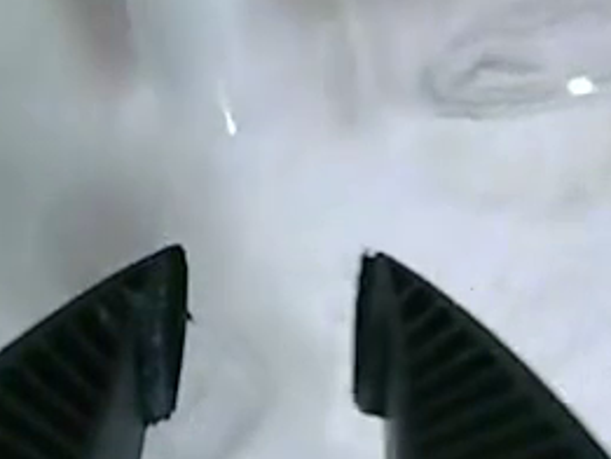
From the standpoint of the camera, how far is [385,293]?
0.13 meters

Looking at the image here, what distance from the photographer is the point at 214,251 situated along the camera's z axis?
0.516 ft

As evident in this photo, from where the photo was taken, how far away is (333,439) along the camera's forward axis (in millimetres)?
167

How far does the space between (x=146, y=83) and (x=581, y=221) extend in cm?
6.6

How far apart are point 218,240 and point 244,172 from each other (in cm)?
1.1

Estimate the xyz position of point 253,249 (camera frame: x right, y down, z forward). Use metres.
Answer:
(-0.008, 0.003, 0.157)

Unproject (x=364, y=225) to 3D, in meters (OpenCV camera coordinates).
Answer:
(0.009, -0.001, 0.156)

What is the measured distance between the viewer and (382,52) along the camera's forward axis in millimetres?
147

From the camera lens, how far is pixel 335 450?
16.8cm

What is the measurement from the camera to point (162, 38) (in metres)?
0.14

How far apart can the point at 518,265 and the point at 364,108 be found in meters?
0.03

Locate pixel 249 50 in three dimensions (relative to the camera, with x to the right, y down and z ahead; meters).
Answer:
(-0.008, -0.025, 0.145)

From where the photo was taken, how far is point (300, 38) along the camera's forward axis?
145 mm

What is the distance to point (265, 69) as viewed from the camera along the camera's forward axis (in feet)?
0.48

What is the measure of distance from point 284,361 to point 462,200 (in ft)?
0.12

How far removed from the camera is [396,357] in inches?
4.67

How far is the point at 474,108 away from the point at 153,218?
1.94 inches
